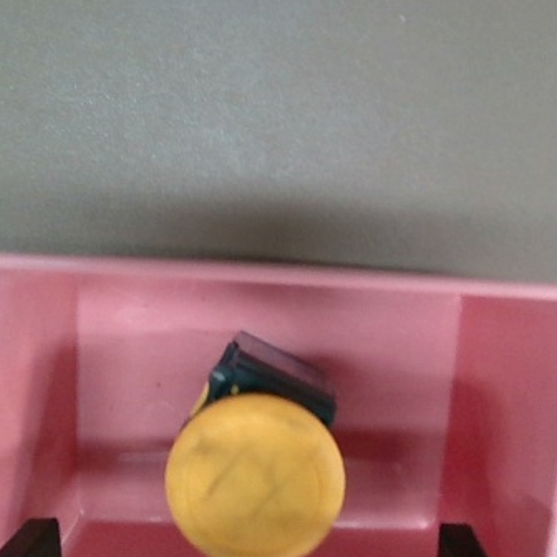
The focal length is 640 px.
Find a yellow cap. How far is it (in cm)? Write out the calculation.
Location: (254, 473)
Opposite edges: (177, 442), (334, 521)
Span in pixels = √((334 - 177)² + (521 - 442)²) = 176 px
Real span ≈ 3.8 cm
Distance from the camera = focal length × real span / span in pixels = 640 × 3.8 / 176 = 13.8 cm
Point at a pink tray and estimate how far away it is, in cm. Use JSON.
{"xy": [85, 357], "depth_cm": 20.7}
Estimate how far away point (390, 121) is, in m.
0.203
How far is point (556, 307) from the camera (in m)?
0.154
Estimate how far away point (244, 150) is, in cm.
20.1
